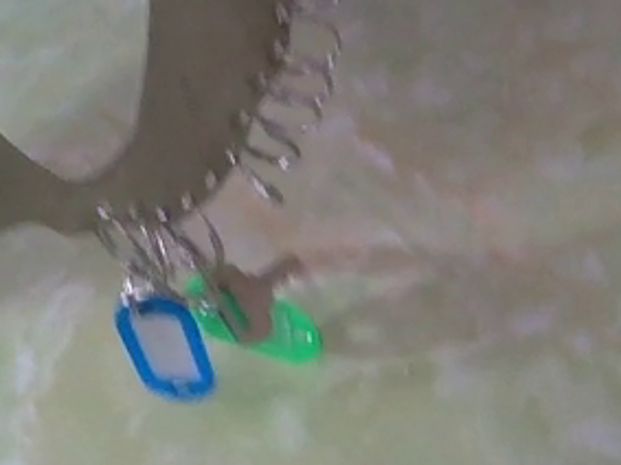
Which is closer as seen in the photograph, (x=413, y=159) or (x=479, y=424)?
(x=479, y=424)

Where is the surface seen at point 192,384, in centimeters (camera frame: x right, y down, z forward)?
(-3.6, 4.7, 26.1)

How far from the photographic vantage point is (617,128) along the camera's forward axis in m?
0.266

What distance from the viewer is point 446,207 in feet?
0.901

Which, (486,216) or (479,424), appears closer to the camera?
(479,424)

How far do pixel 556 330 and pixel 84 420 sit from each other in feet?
0.511

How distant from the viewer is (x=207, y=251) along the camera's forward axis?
0.301 m

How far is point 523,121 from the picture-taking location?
11.04 inches

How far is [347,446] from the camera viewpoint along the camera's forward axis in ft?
0.808

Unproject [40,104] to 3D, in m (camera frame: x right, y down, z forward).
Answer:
(-0.119, -0.056, 0.379)

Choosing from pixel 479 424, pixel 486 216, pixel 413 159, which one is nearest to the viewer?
pixel 479 424

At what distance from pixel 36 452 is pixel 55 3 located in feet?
0.742

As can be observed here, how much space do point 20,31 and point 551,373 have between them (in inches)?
11.92

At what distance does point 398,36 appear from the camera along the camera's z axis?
320 millimetres

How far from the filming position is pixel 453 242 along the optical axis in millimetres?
268

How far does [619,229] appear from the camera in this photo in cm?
24.9

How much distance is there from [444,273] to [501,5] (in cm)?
10.8

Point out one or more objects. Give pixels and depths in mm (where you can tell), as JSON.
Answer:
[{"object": "green tag", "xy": [281, 321], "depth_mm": 267}, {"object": "blue tag", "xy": [165, 349]}]
